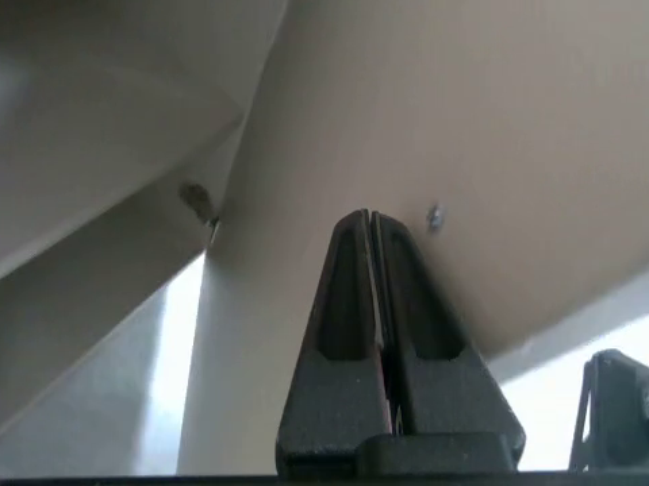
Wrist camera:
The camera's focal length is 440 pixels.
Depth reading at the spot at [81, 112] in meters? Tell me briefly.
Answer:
Approximately 0.409 m.
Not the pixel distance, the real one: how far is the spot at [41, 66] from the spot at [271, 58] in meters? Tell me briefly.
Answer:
About 0.216 m, straight-line.
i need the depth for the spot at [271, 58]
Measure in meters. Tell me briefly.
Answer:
Somewhere near 0.451 m.
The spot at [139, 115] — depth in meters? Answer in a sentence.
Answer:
I'd say 0.432 m.
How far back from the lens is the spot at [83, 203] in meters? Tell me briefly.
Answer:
Estimated at 0.359 m.
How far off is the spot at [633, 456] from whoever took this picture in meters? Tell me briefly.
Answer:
About 0.374 m from the camera.
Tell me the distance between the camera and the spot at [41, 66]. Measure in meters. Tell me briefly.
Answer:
0.421 m or so.
